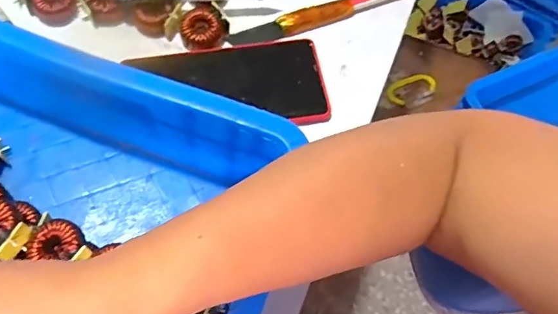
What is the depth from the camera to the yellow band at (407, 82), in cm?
85.8
